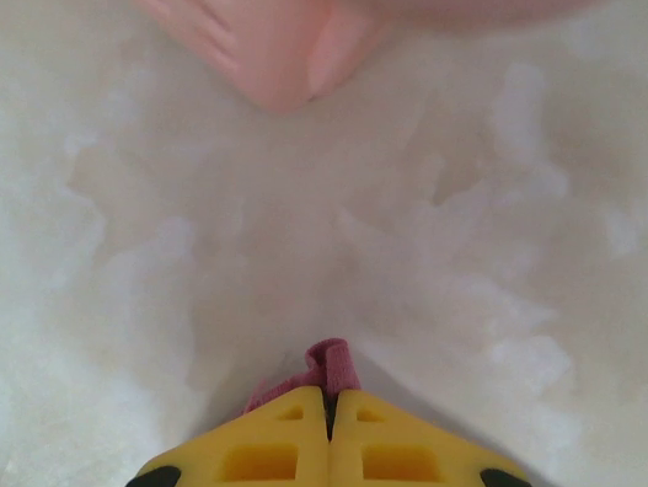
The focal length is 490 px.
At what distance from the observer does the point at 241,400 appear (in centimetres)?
10.8

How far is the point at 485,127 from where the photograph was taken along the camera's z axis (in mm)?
114

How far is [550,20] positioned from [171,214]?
101mm

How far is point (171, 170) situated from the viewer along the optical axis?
4.07 inches

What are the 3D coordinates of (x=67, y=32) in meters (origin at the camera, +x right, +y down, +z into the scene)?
(-0.053, -0.043, 0.098)

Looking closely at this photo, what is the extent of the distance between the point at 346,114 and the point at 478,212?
0.039 m

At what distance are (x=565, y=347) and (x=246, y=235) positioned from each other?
0.275 feet

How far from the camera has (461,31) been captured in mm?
112

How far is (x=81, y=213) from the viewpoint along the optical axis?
10.1 cm

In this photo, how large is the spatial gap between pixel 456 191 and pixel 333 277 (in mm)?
36

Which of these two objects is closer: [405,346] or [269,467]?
[269,467]

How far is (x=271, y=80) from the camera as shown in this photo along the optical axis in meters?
0.077

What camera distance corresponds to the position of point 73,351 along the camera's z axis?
0.102m

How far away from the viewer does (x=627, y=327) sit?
0.124 meters

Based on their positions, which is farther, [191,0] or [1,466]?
[1,466]

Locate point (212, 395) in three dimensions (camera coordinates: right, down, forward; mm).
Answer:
(-25, 34, 107)

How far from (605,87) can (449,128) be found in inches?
1.69

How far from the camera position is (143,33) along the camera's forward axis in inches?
3.97

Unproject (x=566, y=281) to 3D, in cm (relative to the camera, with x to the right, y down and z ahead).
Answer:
(6.1, 0.9, 12.0)

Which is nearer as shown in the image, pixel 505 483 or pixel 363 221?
pixel 505 483
